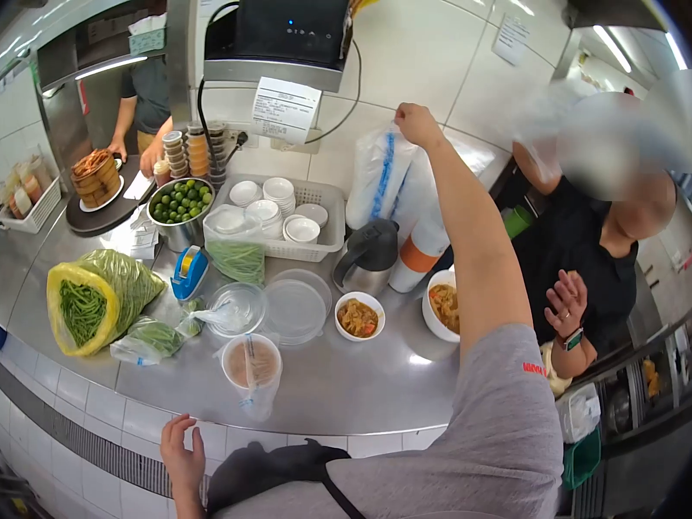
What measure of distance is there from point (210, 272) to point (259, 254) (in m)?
0.183

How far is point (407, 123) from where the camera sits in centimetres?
39.6

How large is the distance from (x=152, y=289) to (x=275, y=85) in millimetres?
493

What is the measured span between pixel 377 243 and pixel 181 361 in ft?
1.523

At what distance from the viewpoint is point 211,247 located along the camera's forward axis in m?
0.485

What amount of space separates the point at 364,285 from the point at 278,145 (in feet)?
1.265

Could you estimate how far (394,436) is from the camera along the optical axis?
478mm

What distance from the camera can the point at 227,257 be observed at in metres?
0.495

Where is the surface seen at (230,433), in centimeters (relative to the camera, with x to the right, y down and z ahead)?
(-56.1, 86.5, 101.7)

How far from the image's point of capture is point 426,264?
616 millimetres

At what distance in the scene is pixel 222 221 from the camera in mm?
508

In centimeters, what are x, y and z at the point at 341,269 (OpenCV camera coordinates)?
(-0.8, 2.0, 51.0)

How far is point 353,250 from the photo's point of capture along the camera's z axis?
0.499m

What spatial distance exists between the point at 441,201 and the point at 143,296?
1.978 ft

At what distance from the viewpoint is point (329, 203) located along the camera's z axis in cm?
70.5

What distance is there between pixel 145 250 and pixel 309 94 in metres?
0.556

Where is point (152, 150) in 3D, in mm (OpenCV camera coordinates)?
(-623, -359, 642)

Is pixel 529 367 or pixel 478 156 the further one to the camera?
pixel 478 156

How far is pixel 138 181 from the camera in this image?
65.3 cm
